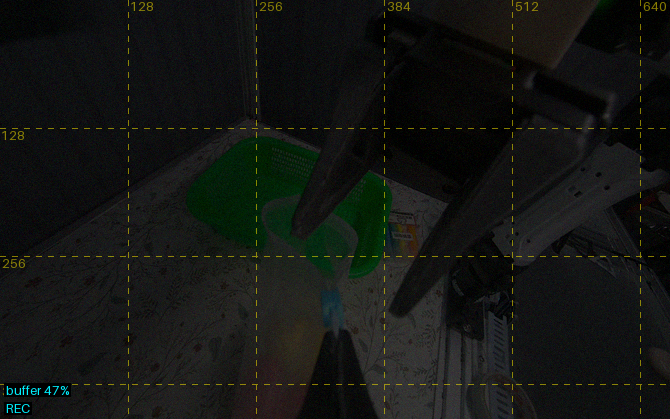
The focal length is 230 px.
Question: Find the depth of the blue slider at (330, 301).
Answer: 9.7 centimeters

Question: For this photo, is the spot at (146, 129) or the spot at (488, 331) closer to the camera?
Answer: the spot at (488, 331)

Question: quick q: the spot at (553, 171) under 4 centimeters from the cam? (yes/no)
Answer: no

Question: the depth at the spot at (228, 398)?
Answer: 33.5 centimeters

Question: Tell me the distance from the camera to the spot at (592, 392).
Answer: 43.0 centimeters

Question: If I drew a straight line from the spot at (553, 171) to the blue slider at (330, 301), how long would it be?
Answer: 8.9 centimeters

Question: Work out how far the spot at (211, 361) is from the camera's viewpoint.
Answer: 35.8 centimeters

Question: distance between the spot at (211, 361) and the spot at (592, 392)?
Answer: 67.3 centimeters

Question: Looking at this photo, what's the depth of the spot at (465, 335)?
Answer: 45.3 centimeters

